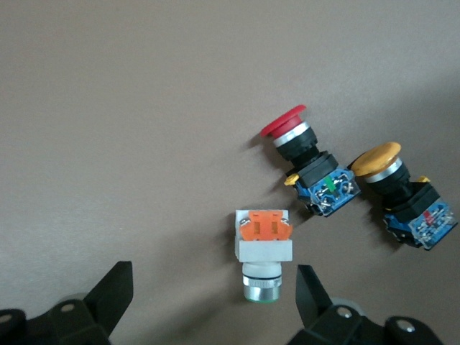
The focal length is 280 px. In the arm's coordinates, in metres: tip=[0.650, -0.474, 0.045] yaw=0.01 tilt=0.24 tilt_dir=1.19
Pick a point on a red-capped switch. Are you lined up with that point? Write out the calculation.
Red-capped switch: at (308, 155)
Going straight down, the gripper lands at: (213, 266)
Error right in the picture ≈ 0.067 m
Error up in the picture ≈ 0.079 m
Picture right, in the arm's axes = (cos(yaw), sin(yaw)) = (cos(0.01), sin(0.01)) = (1.000, 0.010)
Picture up, in the arm's axes = (-sin(yaw), cos(yaw)) = (-0.010, 1.000)
Move = error right * picture right + error up * picture up = 0.067 * (1.000, 0.010) + 0.079 * (-0.010, 1.000) = (0.066, 0.080) m
New position = tip + move = (0.650, -0.474) + (0.066, 0.080) = (0.716, -0.394) m
Length of the move = sqrt(0.066^2 + 0.080^2) = 0.104 m
Lined up (within 0.02 m)? 0.104 >= 0.02, so no
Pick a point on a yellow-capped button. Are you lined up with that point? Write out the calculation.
Yellow-capped button: at (402, 190)
Going straight down, the gripper lands at: (213, 266)
Error right in the picture ≈ 0.135 m
Error up in the picture ≈ 0.054 m
Picture right, in the arm's axes = (cos(yaw), sin(yaw)) = (cos(0.01), sin(0.01)) = (1.000, 0.010)
Picture up, in the arm's axes = (-sin(yaw), cos(yaw)) = (-0.010, 1.000)
Move = error right * picture right + error up * picture up = 0.135 * (1.000, 0.010) + 0.054 * (-0.010, 1.000) = (0.134, 0.055) m
New position = tip + move = (0.650, -0.474) + (0.134, 0.055) = (0.784, -0.419) m
Length of the move = sqrt(0.134^2 + 0.055^2) = 0.145 m
Lined up (within 0.02 m)? 0.145 >= 0.02, so no
